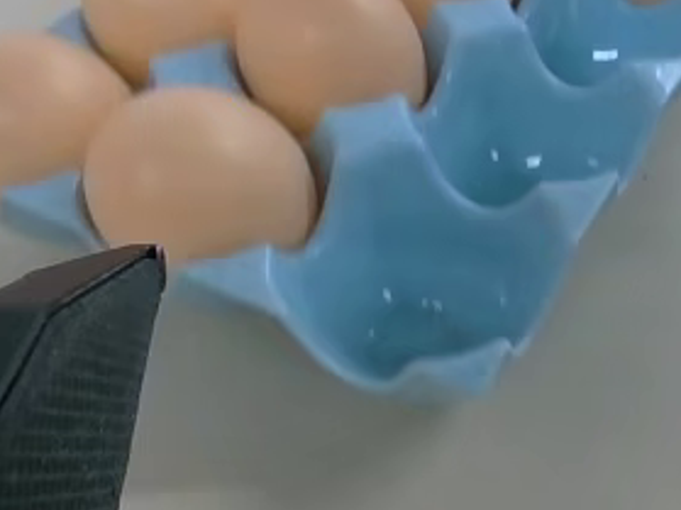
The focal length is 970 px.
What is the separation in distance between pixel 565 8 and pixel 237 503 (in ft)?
0.467

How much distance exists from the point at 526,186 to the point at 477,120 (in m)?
0.018

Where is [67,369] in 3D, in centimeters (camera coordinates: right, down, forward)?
(-2.1, 0.9, 7.8)

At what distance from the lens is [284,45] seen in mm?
191

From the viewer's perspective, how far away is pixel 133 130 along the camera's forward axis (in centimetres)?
16.9

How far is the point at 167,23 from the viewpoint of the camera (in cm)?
21.1

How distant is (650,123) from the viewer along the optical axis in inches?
7.35

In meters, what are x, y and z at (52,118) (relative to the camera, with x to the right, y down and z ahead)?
(-0.055, -0.026, 0.188)

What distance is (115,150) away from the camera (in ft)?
0.554

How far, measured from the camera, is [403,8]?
0.199 m

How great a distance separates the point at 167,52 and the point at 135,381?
0.424 feet

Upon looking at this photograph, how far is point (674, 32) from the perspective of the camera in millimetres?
223

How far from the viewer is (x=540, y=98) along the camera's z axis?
7.95 inches

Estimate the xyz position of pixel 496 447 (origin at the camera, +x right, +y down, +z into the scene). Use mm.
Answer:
(26, 32, 161)

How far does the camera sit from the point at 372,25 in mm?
190

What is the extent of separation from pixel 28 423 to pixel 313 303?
0.102 m
